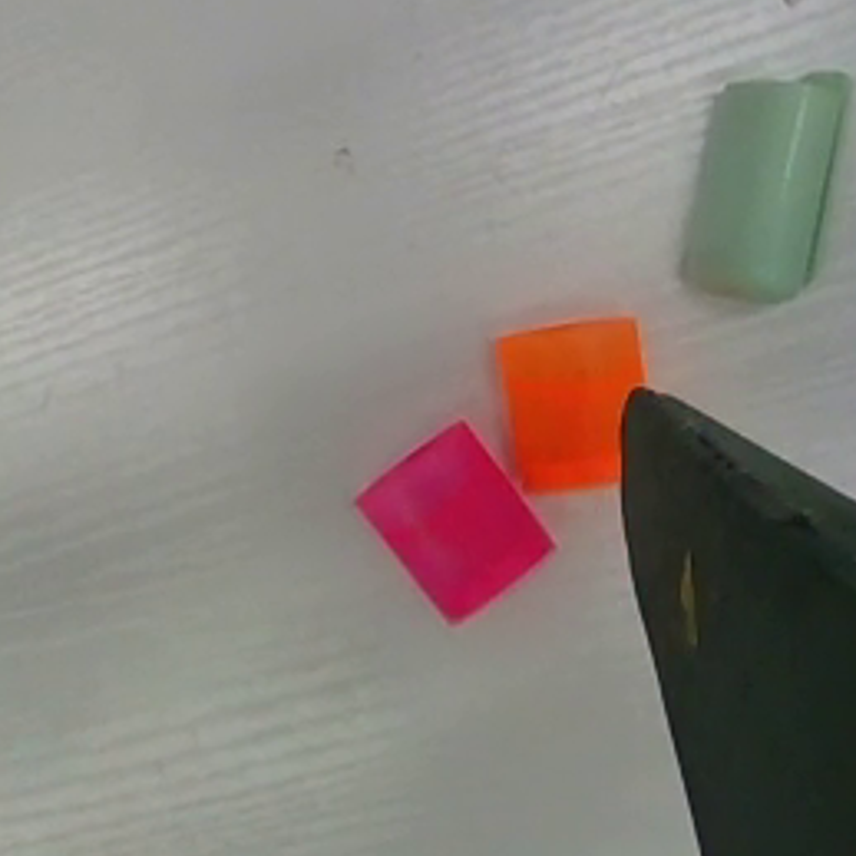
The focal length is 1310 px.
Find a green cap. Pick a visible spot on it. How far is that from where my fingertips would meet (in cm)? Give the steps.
Where the fingertips would meet: pixel (237, 436), depth: about 14.9 cm
Green cap: pixel (775, 140), depth: about 23.4 cm
Ahead = object depth - fingertip depth = 23.4 - 14.9 = 8.5 cm
Right of the fingertips: about 9.4 cm
Down from the fingertips: about -4.2 cm
Total distance = sqrt(ahead^2 + right^2 + down^2) = sqrt(8.5^2 + 9.4^2 + (-4.2)^2) = 13.4 cm
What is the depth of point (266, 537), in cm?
26.5
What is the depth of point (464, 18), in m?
0.26
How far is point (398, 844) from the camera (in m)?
0.26
